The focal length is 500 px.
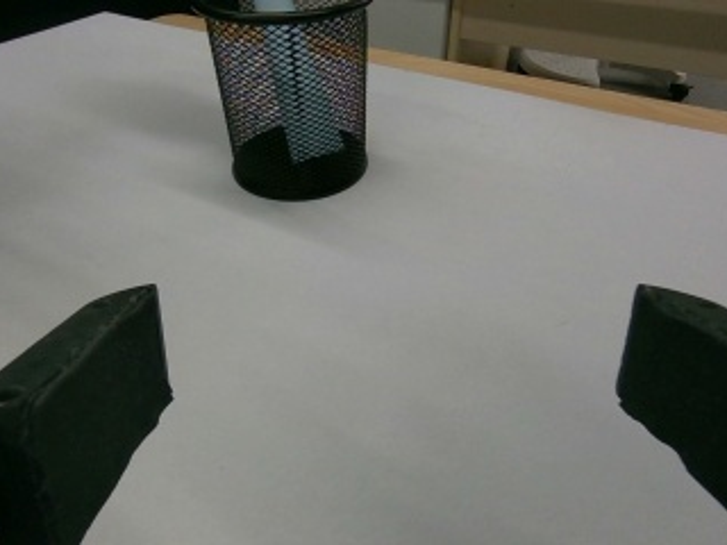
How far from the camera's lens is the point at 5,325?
207mm

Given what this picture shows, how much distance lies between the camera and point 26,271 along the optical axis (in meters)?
0.233

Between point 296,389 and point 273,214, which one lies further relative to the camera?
point 273,214

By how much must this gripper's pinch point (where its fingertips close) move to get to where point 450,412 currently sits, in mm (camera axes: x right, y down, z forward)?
(26, 44, 65)

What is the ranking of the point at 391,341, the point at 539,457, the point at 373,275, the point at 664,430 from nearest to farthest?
the point at 664,430
the point at 539,457
the point at 391,341
the point at 373,275

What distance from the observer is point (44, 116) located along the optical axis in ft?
1.191

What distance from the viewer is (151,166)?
30.6 cm

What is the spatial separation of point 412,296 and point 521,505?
0.312ft

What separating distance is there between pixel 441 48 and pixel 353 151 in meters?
1.300

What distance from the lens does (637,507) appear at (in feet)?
0.502

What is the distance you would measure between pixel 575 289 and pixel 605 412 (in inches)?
2.48

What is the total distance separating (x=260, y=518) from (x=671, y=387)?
0.121m

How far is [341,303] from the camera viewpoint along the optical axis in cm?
21.8

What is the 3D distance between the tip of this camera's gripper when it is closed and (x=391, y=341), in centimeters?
9.2

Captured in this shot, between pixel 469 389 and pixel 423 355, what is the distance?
0.022m

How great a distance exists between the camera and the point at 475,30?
139.9 centimetres

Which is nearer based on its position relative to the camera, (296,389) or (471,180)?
(296,389)

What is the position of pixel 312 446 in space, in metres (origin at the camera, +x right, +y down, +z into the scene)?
(-0.018, 0.059, 0.167)

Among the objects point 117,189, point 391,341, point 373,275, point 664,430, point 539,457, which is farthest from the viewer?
point 117,189

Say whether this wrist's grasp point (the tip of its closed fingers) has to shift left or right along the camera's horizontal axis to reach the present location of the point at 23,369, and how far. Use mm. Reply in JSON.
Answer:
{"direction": "left", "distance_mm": 48}

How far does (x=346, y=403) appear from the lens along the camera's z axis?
18.0 cm

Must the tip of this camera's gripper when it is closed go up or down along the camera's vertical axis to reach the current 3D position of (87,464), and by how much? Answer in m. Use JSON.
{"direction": "down", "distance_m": 0.019}

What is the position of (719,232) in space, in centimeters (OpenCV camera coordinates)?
(17.9, -2.0, 25.4)

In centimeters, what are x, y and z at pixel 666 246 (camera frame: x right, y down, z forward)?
(14.8, -1.3, 24.6)

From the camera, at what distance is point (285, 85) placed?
23.4 cm

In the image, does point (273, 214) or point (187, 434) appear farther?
point (273, 214)

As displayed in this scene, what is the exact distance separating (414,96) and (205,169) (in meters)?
0.173
